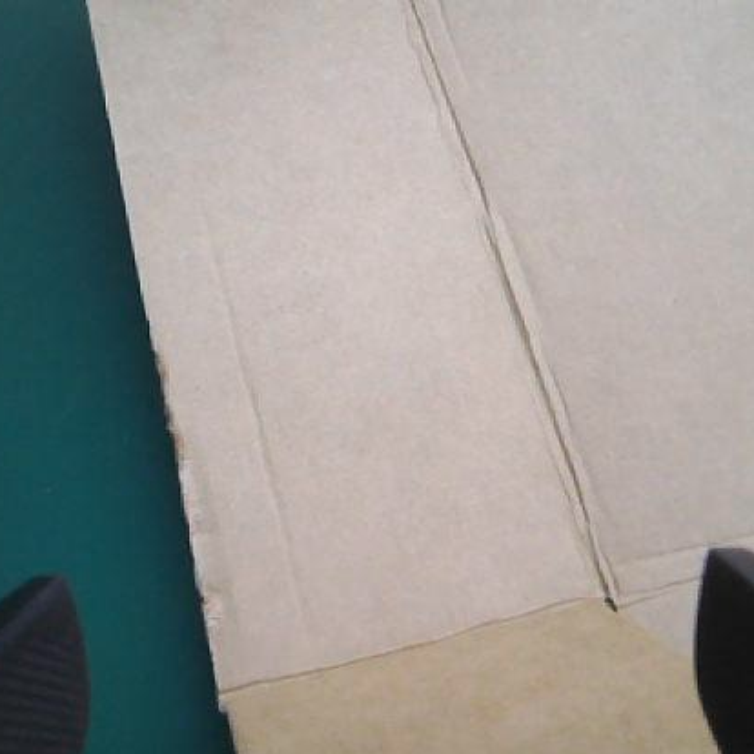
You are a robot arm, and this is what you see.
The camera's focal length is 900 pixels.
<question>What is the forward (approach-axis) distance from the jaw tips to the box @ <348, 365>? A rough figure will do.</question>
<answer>Around 6 in to go.</answer>
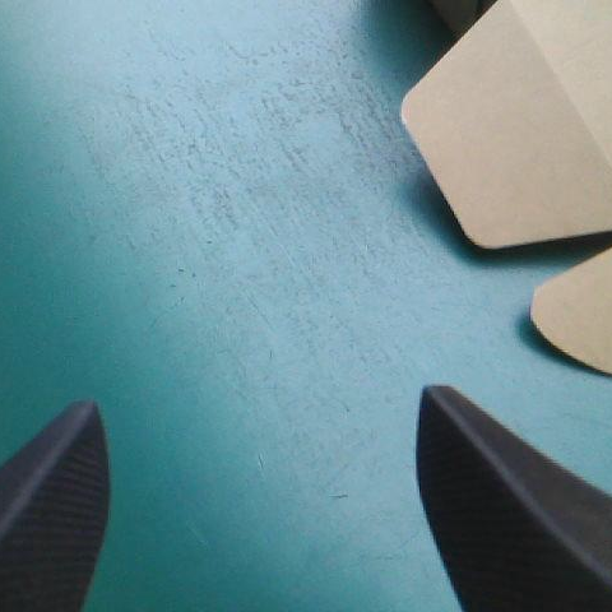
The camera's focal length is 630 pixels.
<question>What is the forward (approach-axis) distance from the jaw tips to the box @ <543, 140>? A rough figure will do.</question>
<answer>Around 11 in to go.</answer>
